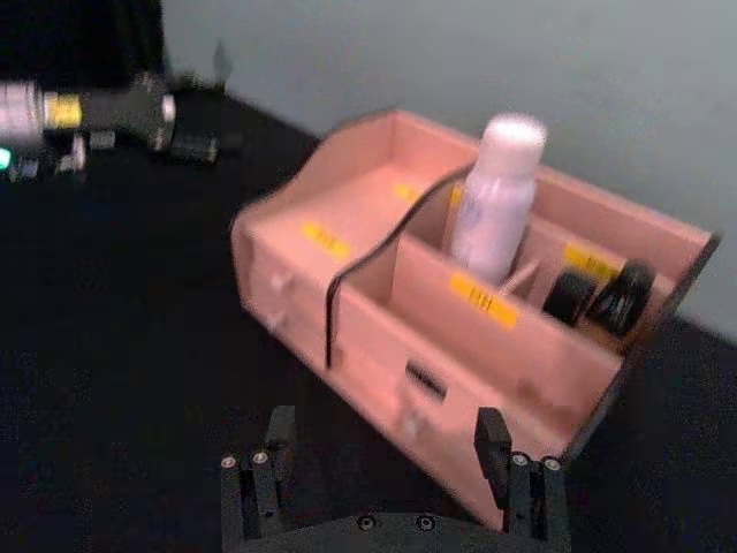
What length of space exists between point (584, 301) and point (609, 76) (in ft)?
0.808

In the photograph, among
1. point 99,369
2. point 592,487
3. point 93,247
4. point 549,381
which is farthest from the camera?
point 93,247

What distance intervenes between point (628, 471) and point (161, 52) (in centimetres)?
104.8

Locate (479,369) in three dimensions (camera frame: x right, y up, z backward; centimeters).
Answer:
(7.8, -6.3, -30.9)

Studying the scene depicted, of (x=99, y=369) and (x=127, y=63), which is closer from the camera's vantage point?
(x=99, y=369)

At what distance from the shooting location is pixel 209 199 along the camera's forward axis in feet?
1.758

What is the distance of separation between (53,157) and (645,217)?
1.464 ft

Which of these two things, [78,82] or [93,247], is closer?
[93,247]

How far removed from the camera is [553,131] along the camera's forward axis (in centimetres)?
44.8

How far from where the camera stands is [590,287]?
263 millimetres

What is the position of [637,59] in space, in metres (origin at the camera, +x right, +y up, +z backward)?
(0.226, 0.181, -0.373)

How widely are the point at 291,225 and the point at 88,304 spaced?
0.649 feet

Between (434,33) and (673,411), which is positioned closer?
(673,411)

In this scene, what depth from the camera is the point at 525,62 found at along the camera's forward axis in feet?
1.438

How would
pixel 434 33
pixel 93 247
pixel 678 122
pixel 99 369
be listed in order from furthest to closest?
pixel 434 33, pixel 93 247, pixel 678 122, pixel 99 369

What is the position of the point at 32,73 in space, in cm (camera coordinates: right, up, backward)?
(-59.3, 36.4, -80.2)

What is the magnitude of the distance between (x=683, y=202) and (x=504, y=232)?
225 millimetres

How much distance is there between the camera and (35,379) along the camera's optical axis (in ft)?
1.096

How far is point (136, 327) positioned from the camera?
0.377 metres

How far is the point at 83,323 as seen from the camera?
0.378 m

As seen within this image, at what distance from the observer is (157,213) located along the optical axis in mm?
506

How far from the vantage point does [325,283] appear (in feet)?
1.020

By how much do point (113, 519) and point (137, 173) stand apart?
435mm
